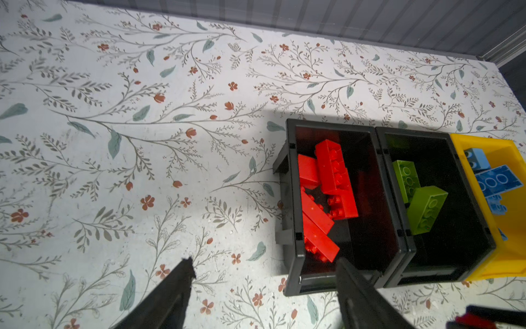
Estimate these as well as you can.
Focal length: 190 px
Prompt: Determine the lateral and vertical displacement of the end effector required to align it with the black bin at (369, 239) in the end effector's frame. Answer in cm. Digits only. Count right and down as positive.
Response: 13.3, 9.2

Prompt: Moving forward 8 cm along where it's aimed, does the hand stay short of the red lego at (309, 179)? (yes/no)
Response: yes

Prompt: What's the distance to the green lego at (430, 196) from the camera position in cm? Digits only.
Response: 24.1

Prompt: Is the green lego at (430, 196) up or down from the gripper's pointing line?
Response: down

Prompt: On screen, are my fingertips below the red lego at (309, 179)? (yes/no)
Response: yes

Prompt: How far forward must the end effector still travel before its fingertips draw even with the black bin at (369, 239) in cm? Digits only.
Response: 10.2

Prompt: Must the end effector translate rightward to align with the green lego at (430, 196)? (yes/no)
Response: yes

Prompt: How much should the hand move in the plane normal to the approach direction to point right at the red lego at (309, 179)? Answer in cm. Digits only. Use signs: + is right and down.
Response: 6.3, 4.1

